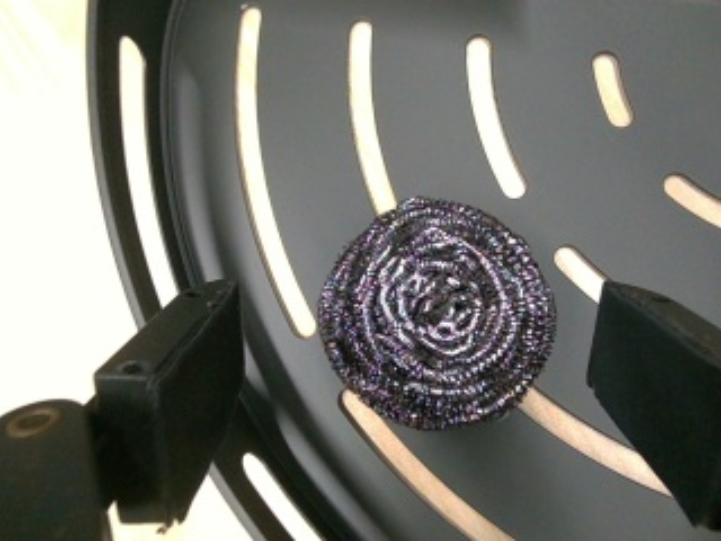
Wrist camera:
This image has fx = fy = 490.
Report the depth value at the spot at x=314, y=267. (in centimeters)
approximately 16.3 cm
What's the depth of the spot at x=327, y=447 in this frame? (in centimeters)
approximately 15.6 cm
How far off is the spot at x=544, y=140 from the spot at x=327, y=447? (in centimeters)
approximately 12.1 cm
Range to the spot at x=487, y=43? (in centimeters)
approximately 16.4 cm
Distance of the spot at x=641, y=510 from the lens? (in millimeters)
approximately 143 mm
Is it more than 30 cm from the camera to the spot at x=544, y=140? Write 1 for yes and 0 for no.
0
